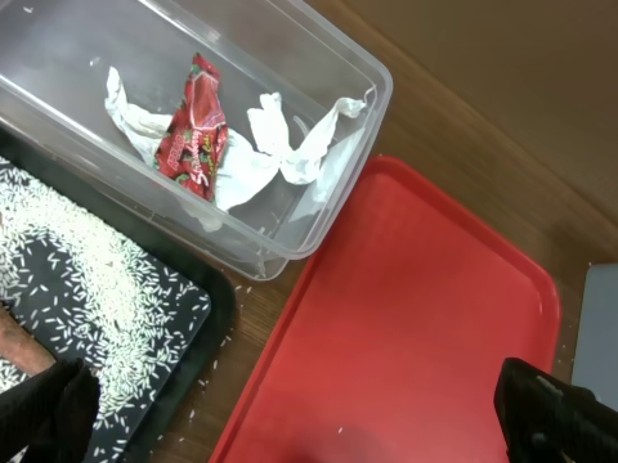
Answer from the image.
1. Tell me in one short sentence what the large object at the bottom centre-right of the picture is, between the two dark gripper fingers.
It is a red tray with rounded corners.
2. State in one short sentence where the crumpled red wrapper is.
The crumpled red wrapper is in the clear plastic container.
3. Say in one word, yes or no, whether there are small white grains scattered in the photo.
Yes
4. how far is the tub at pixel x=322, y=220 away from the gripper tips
19.9 centimeters.
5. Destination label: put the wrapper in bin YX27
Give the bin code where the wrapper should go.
Bin YX27
